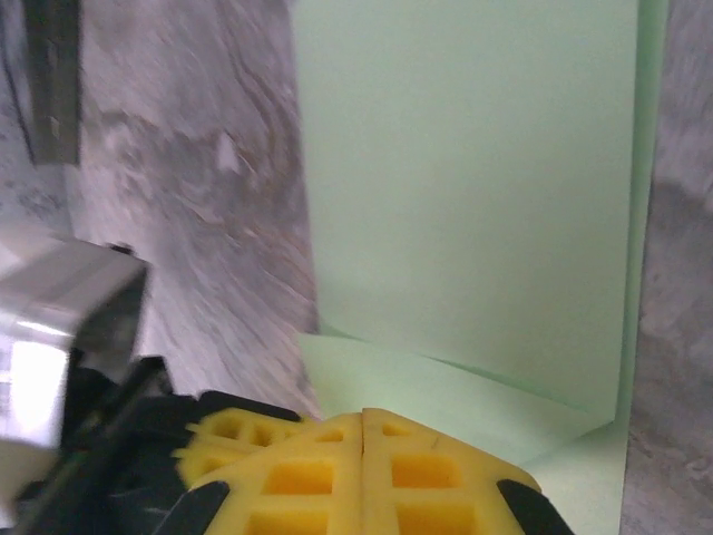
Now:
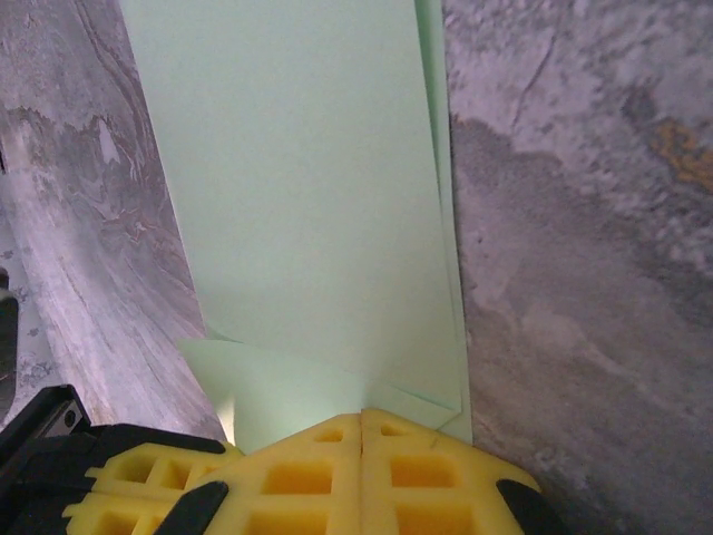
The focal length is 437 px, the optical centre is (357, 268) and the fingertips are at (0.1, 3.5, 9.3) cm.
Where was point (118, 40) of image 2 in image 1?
[268, 68]
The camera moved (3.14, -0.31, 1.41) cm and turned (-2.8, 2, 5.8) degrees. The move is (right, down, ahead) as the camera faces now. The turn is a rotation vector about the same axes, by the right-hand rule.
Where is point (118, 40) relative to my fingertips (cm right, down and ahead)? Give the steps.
Same point in image 1: (268, 68)
Lens distortion: small
Without the rotation = (268, 68) rotated by (2.8, -2, -5.8) degrees = (228, 51)
Parallax in x = 228 - 118 = 110 px
Pixels from centre = 228 - 357 = -129 px
Depth = (focal length × move right - pixels from centre × move ahead) / parallax = (437 × 3.14 - (-129) × 1.41) / 110 = (1372.18 - (-181.89)) / 110 = 1554.07 / 110 = 14.1 cm
Right of the camera = (x - centre x) × depth / focal length = (118 - 357) × 14.1 / 437 = -7.7 cm
Down from the camera = (y - centre y) × depth / focal length = (40 - 268) × 14.1 / 437 = -7.4 cm
Offset = (right, down, depth) - fingertips = (-7.7, -7.4, 14.1) - (0.1, 3.5, 9.3) = (-7.8, -10.9, 4.8) cm
Between the fingers? no
